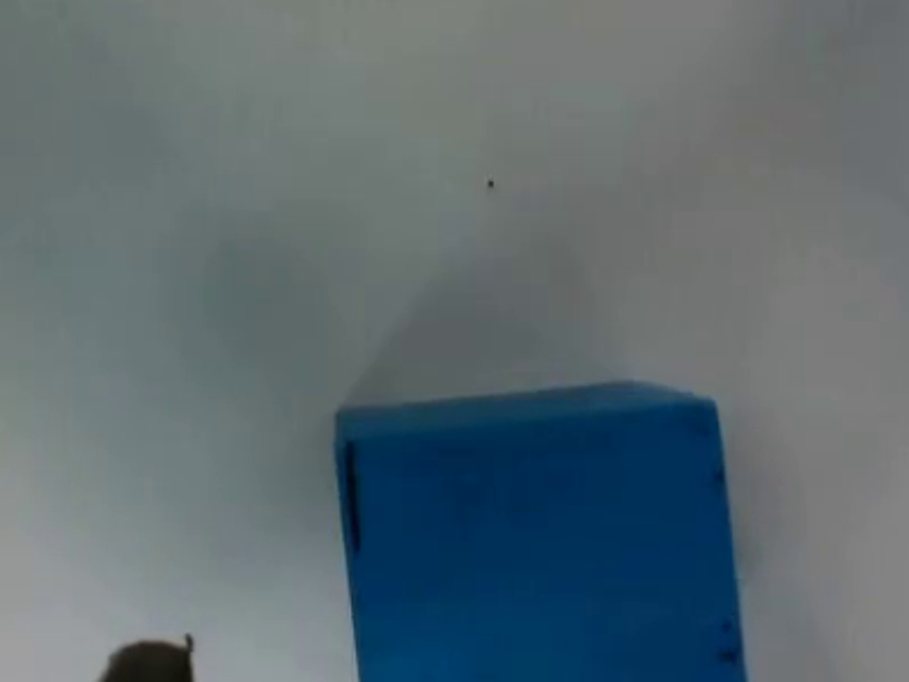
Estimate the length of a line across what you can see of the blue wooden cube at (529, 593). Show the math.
Real size ~ 4.8 cm
Edge pixels: (353, 611), (733, 573)
Size in pixels = sqrt((733 - 353)**2 + (611 - 573)**2) = 382 px
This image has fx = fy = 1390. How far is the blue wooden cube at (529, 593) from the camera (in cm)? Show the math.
Distance from the camera = focal length * real size / size in pixels = 1390 * 4.8 / 382 = 17.5 cm
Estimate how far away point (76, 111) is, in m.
0.23
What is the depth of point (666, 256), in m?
0.23
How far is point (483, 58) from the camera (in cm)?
22.6
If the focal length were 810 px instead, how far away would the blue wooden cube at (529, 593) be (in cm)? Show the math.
Distance from the camera = focal length * real size / size in pixels = 810 * 4.8 / 382 = 10.2 cm
